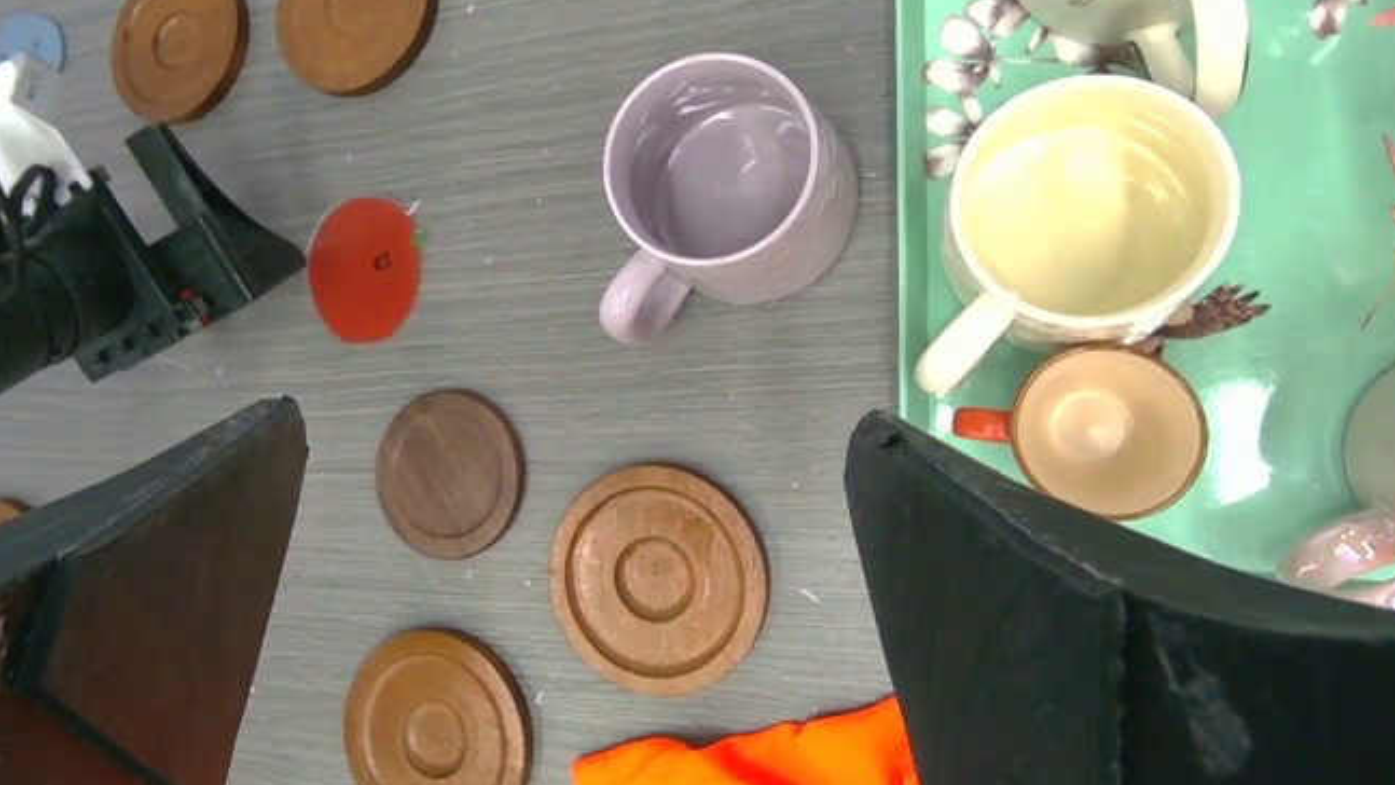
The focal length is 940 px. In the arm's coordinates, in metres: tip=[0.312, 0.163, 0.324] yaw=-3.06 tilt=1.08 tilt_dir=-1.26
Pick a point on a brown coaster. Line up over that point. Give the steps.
Brown coaster: at (436, 727)
Going straight down, the gripper lands at: (837, 449)
Error right in the picture ≈ -0.212 m
Error up in the picture ≈ -0.144 m
Picture right, in the arm's axes = (cos(yaw), sin(yaw)) = (cos(-3.06), sin(-3.06)) = (-0.997, -0.082)
Picture up, in the arm's axes = (-sin(yaw), cos(yaw)) = (0.082, -0.997)
Move = error right × picture right + error up × picture up = -0.212 × (-0.997, -0.082) + (-0.144) × (0.082, -0.997) = (0.200, 0.161) m
Target = tip + move = (0.312, 0.163) + (0.200, 0.161) = (0.512, 0.324) m
Length of the move = √(0.200² + 0.161²) = 0.257 m
Lined up to begin with (within 0.02 m)? 0.257 ≥ 0.02, so no
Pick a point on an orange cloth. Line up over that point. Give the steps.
Orange cloth: at (824, 766)
Going straight down, the gripper lands at: (837, 449)
Error right in the picture ≈ -0.011 m
Error up in the picture ≈ -0.140 m
Picture right, in the arm's axes = (cos(yaw), sin(yaw)) = (cos(-3.06), sin(-3.06)) = (-0.997, -0.082)
Picture up, in the arm's axes = (-sin(yaw), cos(yaw)) = (0.082, -0.997)
Move = error right × picture right + error up × picture up = -0.011 × (-0.997, -0.082) + (-0.140) × (0.082, -0.997) = (-0.001, 0.140) m
Target = tip + move = (0.312, 0.163) + (-0.001, 0.140) = (0.311, 0.303) m
Length of the move = √((-0.001)² + 0.140²) = 0.140 m
Lined up to begin with (within 0.02 m)? 0.140 ≥ 0.02, so no
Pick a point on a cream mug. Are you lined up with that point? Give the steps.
Cream mug: at (1092, 216)
Going straight down, the gripper lands at: (837, 449)
Error right in the picture ≈ 0.111 m
Error up in the picture ≈ 0.097 m
Picture right, in the arm's axes = (cos(yaw), sin(yaw)) = (cos(-3.06), sin(-3.06)) = (-0.997, -0.082)
Picture up, in the arm's axes = (-sin(yaw), cos(yaw)) = (0.082, -0.997)
Move = error right × picture right + error up × picture up = 0.111 × (-0.997, -0.082) + 0.097 × (0.082, -0.997) = (-0.103, -0.106) m
Target = tip + move = (0.312, 0.163) + (-0.103, -0.106) = (0.209, 0.057) m
Length of the move = √((-0.103)² + (-0.106)²) = 0.148 m
Lined up (within 0.02 m)? 0.148 ≥ 0.02, so no
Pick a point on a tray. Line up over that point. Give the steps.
Tray: at (1357, 85)
Going straight down, the gripper lands at: (837, 449)
Error right in the picture ≈ 0.209 m
Error up in the picture ≈ 0.141 m
Picture right, in the arm's axes = (cos(yaw), sin(yaw)) = (cos(-3.06), sin(-3.06)) = (-0.997, -0.082)
Picture up, in the arm's axes = (-sin(yaw), cos(yaw)) = (0.082, -0.997)
Move = error right × picture right + error up × picture up = 0.209 × (-0.997, -0.082) + 0.141 × (0.082, -0.997) = (-0.197, -0.158) m
Target = tip + move = (0.312, 0.163) + (-0.197, -0.158) = (0.115, 0.005) m
Length of the move = √((-0.197)² + (-0.158)²) = 0.253 m
Lined up to begin with (within 0.02 m)? 0.253 ≥ 0.02, so no
